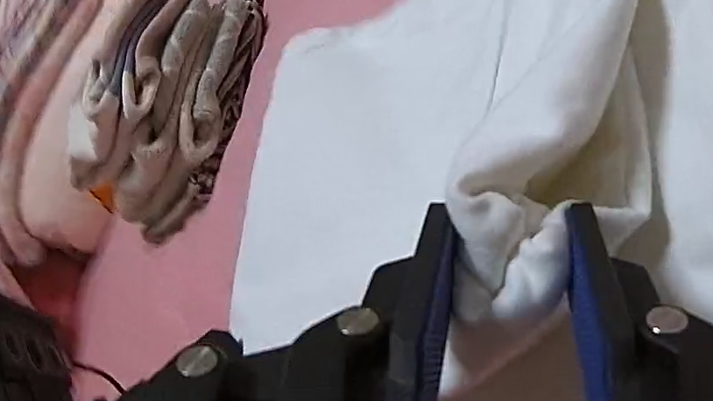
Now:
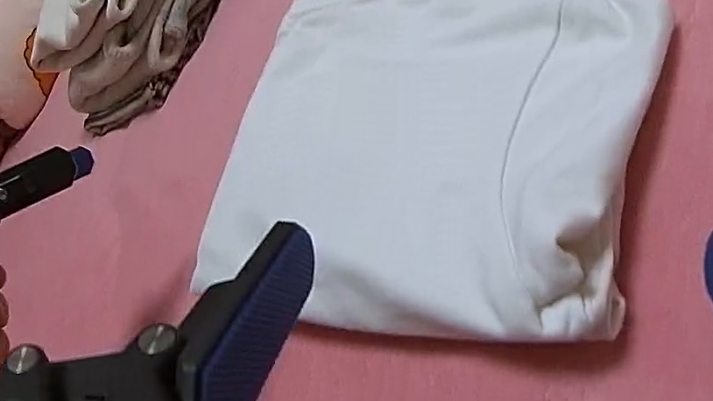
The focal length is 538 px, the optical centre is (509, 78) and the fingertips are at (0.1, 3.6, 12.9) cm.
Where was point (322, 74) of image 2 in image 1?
[347, 107]
